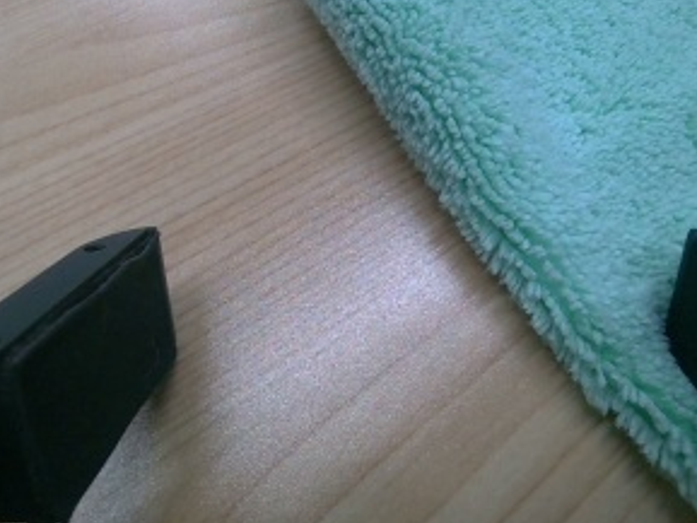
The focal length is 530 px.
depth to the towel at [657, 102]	101 millimeters
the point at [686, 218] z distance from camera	91 millimeters
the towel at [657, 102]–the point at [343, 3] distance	66 millimeters
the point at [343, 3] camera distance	104 millimeters
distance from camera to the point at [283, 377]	96 millimeters
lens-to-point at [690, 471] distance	74 millimeters
